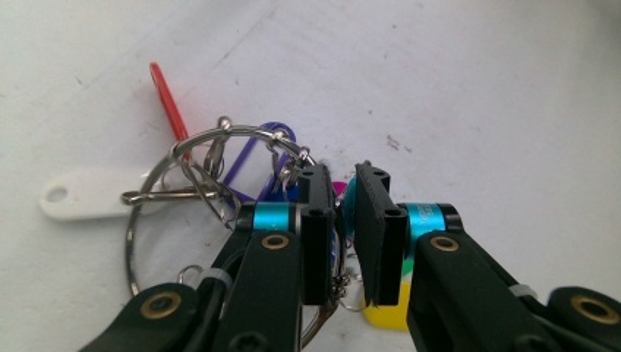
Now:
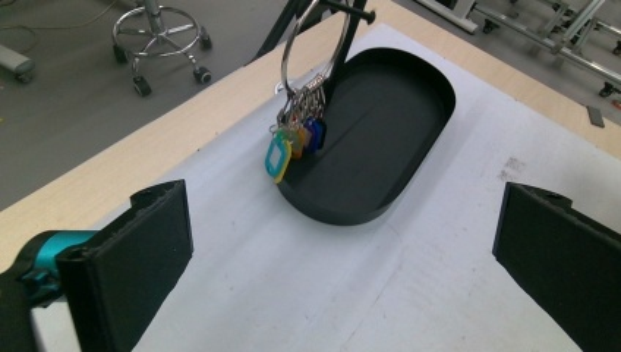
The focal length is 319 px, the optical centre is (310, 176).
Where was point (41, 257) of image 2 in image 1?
on the gripper
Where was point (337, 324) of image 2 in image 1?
[144, 93]
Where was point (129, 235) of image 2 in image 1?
on the gripper
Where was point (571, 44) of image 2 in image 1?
out of view
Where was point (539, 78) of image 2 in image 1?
out of view
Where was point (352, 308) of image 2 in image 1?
[175, 69]
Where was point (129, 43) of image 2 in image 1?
out of view
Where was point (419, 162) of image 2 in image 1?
out of view
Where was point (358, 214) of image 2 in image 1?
out of view
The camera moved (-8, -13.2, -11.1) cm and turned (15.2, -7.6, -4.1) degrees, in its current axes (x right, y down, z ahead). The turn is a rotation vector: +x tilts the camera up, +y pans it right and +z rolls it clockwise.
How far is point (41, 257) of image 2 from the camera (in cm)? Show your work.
Same point in image 1: it moves with the camera, so can't triangulate
Depth by eye ≈ 6.6 cm
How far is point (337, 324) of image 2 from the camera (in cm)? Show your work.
Same point in image 1: (144, 93)
Lens distortion: small
Without the rotation = (144, 93) rotated by (-15.2, 7.6, 4.1) degrees = (202, 172)
Shift in y = 172 - 324 = -152 px
Pixels from centre = 172 - 176 = -4 px
Depth = (focal length × move down - pixels from centre × move ahead) / shift = (319 × (-13.2) - (-4) × (-11.1)) / (-152) = (-4210.8 - 44.4) / (-152) = -4255.2 / (-152) = 28.0 cm
